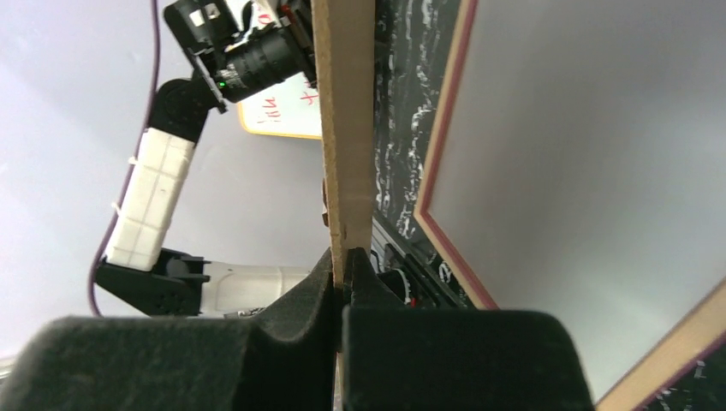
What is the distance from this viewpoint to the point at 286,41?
401 millimetres

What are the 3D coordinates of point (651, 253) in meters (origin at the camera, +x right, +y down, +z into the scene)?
(0.198, 0.031, 0.252)

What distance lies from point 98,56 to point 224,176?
29.9 cm

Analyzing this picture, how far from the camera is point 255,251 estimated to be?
2.930 feet

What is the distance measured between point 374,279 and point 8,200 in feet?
2.827

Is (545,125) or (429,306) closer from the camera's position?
(545,125)

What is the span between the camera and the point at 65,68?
0.625 m

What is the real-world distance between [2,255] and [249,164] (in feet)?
1.597

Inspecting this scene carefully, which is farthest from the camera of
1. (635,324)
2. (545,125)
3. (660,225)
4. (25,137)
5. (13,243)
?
(13,243)

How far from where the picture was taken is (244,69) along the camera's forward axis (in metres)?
0.423

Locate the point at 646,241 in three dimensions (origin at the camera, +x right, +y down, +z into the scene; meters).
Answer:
(0.197, 0.022, 0.255)

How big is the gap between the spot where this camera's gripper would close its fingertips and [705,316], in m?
0.229

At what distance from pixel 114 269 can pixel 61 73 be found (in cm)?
41.6

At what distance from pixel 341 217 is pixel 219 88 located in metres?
0.390

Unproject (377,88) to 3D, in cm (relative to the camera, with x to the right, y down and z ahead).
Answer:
(2.4, -21.9, 67.4)

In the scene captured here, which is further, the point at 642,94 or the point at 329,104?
the point at 642,94

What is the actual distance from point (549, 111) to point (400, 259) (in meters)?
0.412

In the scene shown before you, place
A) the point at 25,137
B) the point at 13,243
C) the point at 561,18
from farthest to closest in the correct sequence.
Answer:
the point at 13,243 > the point at 25,137 > the point at 561,18

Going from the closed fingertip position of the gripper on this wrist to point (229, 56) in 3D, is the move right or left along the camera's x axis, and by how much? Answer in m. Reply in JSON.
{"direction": "left", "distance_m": 0.145}

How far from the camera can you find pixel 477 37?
0.394 meters

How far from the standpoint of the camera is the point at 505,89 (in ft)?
1.201

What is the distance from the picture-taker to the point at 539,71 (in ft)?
1.062

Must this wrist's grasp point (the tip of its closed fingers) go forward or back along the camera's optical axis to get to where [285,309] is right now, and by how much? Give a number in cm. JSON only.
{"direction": "back", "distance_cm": 6.7}

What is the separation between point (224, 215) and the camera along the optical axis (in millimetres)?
831

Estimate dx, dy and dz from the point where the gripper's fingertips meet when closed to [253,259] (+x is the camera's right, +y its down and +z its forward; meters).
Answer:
(-0.259, 0.105, 0.750)

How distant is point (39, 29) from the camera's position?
23.41 inches

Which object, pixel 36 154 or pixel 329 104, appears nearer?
pixel 329 104
